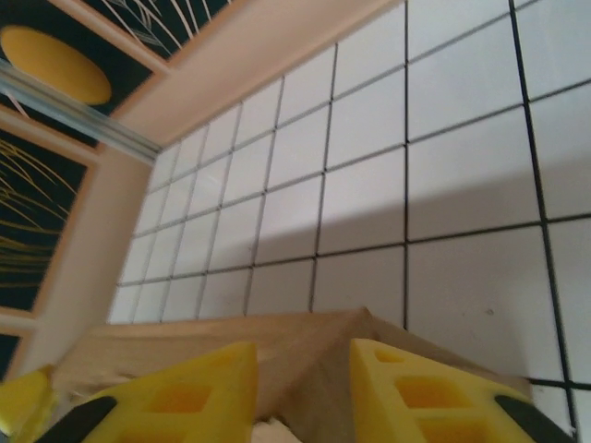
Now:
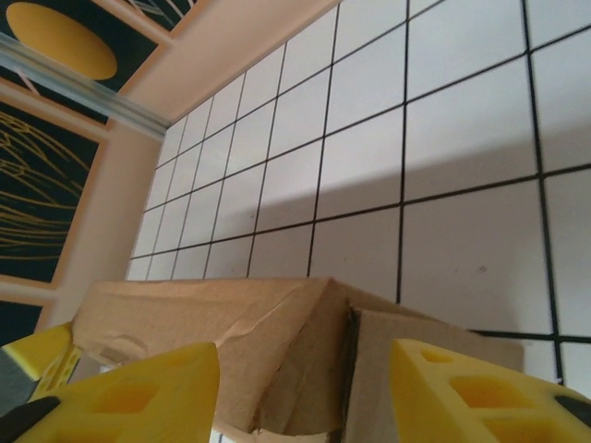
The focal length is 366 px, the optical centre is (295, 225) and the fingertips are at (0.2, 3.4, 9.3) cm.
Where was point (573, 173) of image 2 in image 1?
[575, 221]
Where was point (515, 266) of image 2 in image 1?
[523, 311]
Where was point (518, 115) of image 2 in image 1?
[519, 162]
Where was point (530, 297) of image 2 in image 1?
[539, 343]
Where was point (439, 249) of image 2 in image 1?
[445, 291]
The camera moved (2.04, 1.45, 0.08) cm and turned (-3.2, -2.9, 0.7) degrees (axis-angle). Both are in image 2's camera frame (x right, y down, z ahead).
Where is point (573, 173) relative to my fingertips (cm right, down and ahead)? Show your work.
Same point in image 1: (575, 221)
Lens distortion: small
With the camera's turn undone = (575, 221) rotated by (3.2, 2.9, -0.7) degrees = (606, 196)
Disparity in x = 606 - 573 = 33 px
Pixels from centre = 606 - 295 = 311 px
Depth = (focal length · move right - pixels from centre · move ahead) / disparity = (366 · 2.04 - 311 · 0.08) / 33 = (746.64 - 24.88) / 33 = 721.76 / 33 = 21.9 cm
Right of the camera ≈ 16.9 cm
Down from the camera ≈ -3.2 cm
Offset = (right, down, depth) - fingertips = (16.9, -3.2, 21.9) - (0.2, 3.4, 9.3) = (16.7, -6.6, 12.6) cm
Between the fingers? no
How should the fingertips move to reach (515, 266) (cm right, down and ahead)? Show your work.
Same point in image 1: (523, 311)
Lens distortion: small
With the camera's turn undone = (523, 311) rotated by (3.2, 2.9, -0.7) degrees = (548, 289)
Disparity in x = 548 - 515 = 33 px
Pixels from centre = 548 - 295 = 253 px
Depth = (focal length · move right - pixels from centre · move ahead) / disparity = (366 · 2.04 - 253 · 0.08) / 33 = (746.64 - 20.24) / 33 = 726.4 / 33 = 22.0 cm
Right of the camera ≈ 13.4 cm
Down from the camera ≈ 2.5 cm
Offset = (right, down, depth) - fingertips = (13.4, 2.5, 22.0) - (0.2, 3.4, 9.3) = (13.2, -0.9, 12.7) cm
Between the fingers? no
